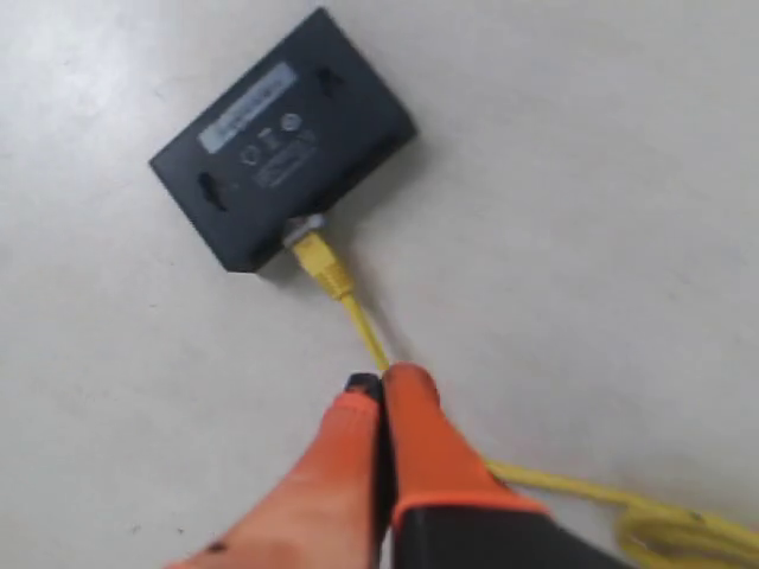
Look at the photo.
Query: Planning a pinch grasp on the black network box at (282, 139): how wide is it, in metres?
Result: I'd estimate 0.055 m.
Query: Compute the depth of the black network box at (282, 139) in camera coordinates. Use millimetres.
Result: About 203 mm.
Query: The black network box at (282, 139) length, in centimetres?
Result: Looks like 8.4 cm.
